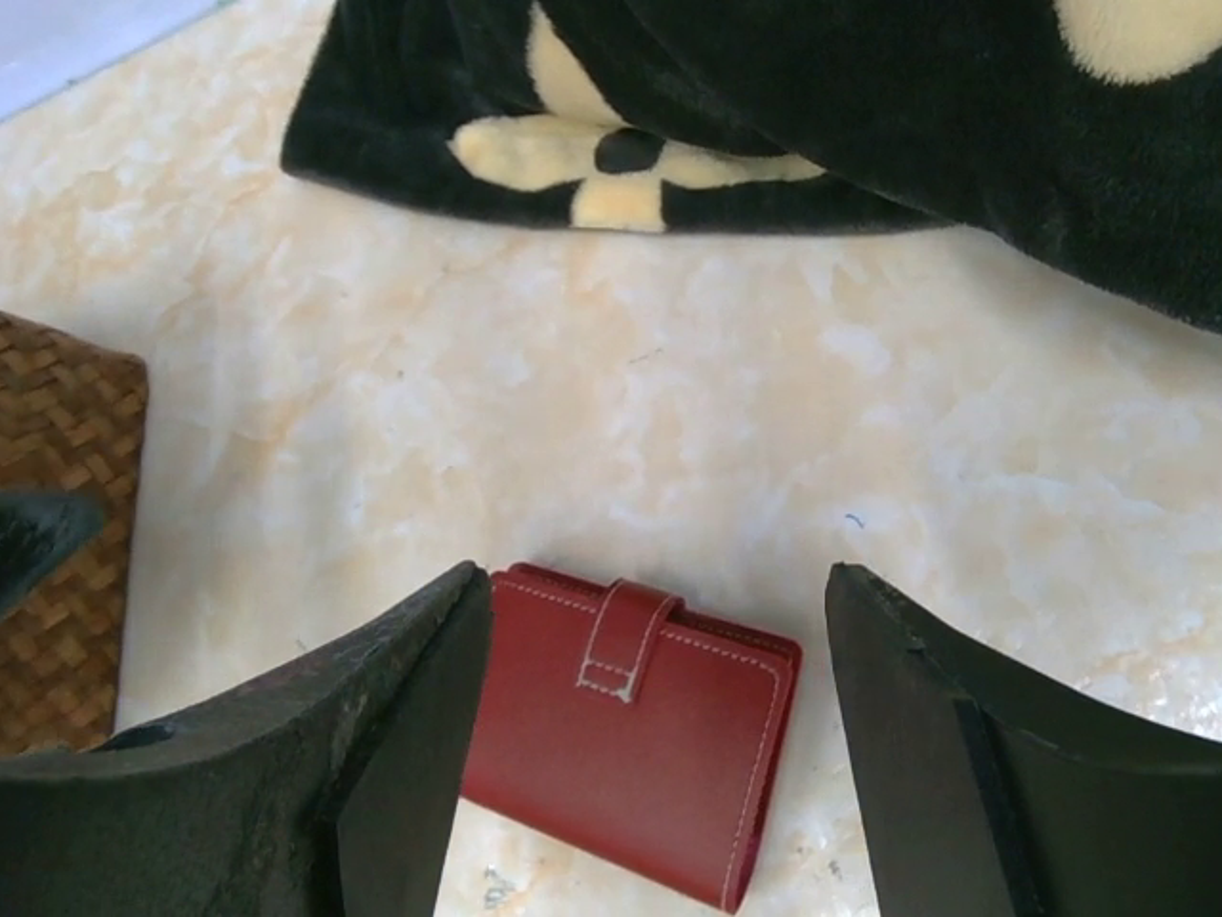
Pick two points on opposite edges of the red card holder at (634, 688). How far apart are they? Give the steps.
Actual span ~ 7.8 cm
Edge pixels: (593, 852), (654, 590)
Span in pixels = sqrt((654 - 593)**2 + (852 - 590)**2) = 269 px
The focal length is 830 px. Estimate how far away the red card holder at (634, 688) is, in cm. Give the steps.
Distance from the camera = focal length * actual span / span in pixels = 830 * 7.8 / 269 = 24.1 cm
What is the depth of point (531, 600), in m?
0.26
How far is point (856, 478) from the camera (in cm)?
26.0
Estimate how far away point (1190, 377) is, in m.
0.23
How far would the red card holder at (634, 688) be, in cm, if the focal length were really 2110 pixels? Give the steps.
Distance from the camera = focal length * actual span / span in pixels = 2110 * 7.8 / 269 = 61.2 cm
